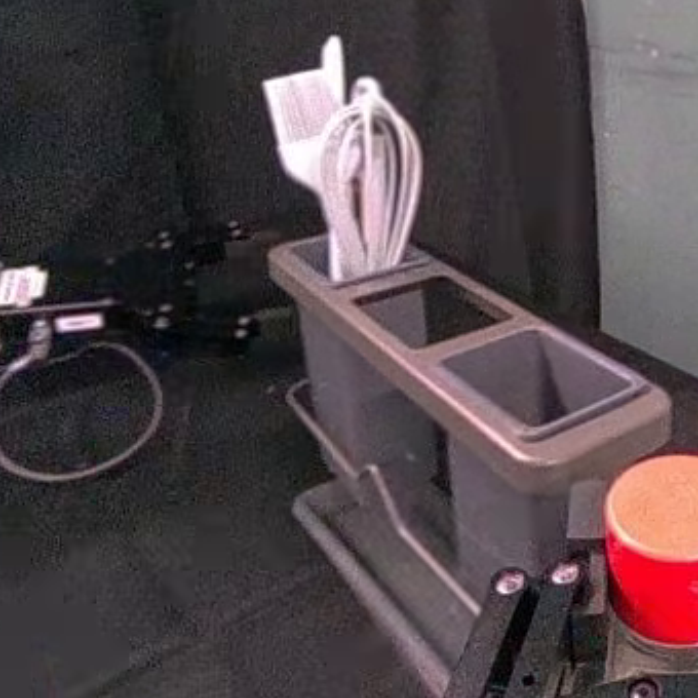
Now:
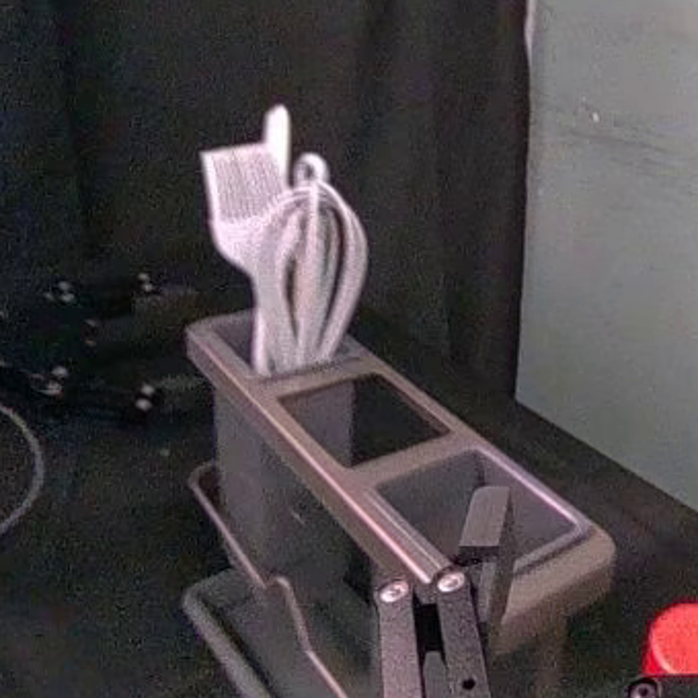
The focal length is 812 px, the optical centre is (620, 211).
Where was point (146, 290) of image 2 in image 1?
[236, 235]
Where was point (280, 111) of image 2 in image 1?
[333, 41]
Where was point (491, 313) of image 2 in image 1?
[570, 258]
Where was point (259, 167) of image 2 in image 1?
[316, 89]
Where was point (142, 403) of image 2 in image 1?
[240, 332]
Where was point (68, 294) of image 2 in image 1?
[167, 241]
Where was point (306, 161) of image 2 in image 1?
[361, 83]
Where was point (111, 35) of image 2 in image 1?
[187, 16]
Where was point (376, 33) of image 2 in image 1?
out of view
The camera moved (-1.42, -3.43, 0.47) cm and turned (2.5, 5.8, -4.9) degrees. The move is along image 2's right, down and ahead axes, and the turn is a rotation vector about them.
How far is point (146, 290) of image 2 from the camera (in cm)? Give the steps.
In image 1: (236, 235)
Lens distortion: small
Without the rotation = (236, 235) rotated by (-2.5, -5.8, 4.9) degrees = (127, 234)
Parallax in y = 234 - 290 = -56 px
Pixels from centre = 234 - 211 = 23 px
Depth = (focal length * move down - pixels from centre * move ahead) / parallax = (812 * (-3.43) - 23 * 0.47) / (-56) = (-2785.16 - 10.81) / (-56) = -2795.97 / (-56) = 49.9 cm
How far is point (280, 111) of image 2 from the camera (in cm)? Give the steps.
In image 1: (333, 41)
Lens distortion: small
Without the rotation = (333, 41) rotated by (-2.5, -5.8, 4.9) degrees = (255, 43)
Parallax in y = 43 - 111 = -68 px
Pixels from centre = 43 - 211 = -168 px
Depth = (focal length * move down - pixels from centre * move ahead) / parallax = (812 * (-3.43) - (-168) * 0.47) / (-68) = (-2785.16 - (-78.96)) / (-68) = -2706.2 / (-68) = 39.8 cm
